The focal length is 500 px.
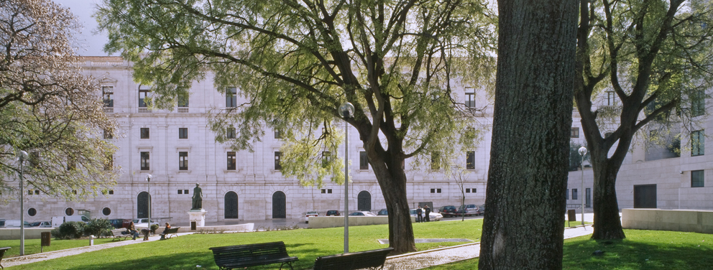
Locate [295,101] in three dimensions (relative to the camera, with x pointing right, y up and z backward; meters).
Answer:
(-2.24, 1.22, -18.19)

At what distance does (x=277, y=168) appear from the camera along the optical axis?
54625mm

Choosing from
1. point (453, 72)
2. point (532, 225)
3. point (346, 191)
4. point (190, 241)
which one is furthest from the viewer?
point (190, 241)

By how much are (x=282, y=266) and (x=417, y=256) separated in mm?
4423

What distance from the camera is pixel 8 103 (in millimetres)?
20734

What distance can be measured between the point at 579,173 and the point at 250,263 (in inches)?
2052

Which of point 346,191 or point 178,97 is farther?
point 178,97

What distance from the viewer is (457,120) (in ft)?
58.5

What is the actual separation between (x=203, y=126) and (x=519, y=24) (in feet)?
168

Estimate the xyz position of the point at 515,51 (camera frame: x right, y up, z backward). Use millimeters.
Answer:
(1906, 1002, -5969)

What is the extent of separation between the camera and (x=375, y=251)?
10422mm

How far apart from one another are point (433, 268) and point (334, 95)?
888 centimetres

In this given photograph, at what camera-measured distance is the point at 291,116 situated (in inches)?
776

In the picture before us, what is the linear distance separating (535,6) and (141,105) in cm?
5353

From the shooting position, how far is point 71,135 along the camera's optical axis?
21828mm

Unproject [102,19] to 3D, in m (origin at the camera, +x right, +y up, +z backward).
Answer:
(-8.37, 3.80, -16.42)

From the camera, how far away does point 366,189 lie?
55062mm

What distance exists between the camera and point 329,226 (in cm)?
3450

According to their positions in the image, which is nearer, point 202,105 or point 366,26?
point 366,26

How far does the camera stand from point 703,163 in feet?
113

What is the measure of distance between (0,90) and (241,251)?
15.4m

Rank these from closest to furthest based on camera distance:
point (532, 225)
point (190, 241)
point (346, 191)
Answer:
point (532, 225) < point (346, 191) < point (190, 241)

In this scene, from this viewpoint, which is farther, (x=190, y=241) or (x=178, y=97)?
(x=190, y=241)
